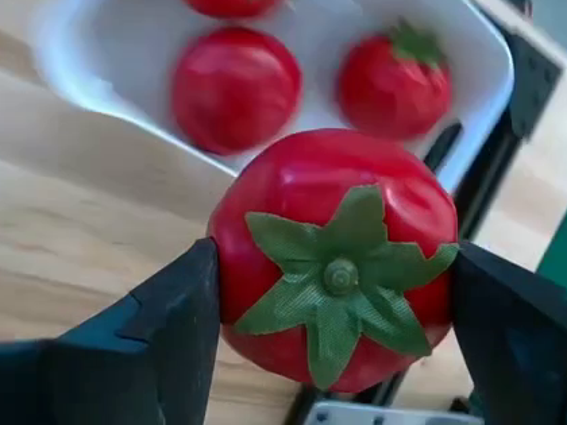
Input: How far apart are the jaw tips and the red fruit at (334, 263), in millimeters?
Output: 19
